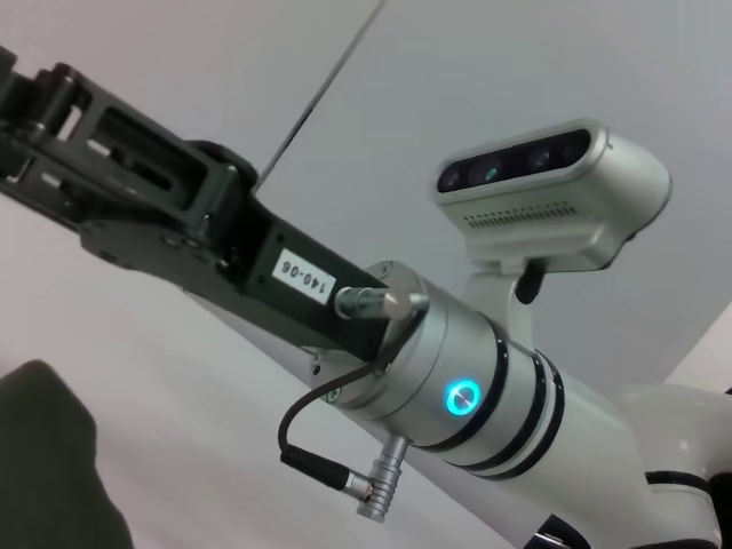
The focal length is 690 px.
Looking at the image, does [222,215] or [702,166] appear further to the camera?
[702,166]

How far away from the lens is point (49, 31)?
0.628m

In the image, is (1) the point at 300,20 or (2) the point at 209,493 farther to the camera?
(1) the point at 300,20

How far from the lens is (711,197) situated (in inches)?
22.45

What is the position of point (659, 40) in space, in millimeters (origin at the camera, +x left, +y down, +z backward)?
(-237, -188, -554)

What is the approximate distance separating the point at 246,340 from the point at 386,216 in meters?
0.166

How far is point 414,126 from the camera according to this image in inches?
23.08

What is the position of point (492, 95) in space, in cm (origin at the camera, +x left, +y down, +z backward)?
(-11.0, -15.1, -57.4)

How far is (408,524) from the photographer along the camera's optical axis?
504mm

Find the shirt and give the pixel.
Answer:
(47, 458)

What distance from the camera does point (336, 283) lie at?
8.96 inches

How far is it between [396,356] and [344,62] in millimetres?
407

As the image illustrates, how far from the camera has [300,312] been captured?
0.725ft

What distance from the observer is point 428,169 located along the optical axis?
1.930ft

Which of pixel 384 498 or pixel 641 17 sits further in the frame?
pixel 641 17

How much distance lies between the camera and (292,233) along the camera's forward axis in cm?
21.7

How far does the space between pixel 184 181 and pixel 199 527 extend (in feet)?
0.721

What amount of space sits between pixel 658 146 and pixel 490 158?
1.138ft
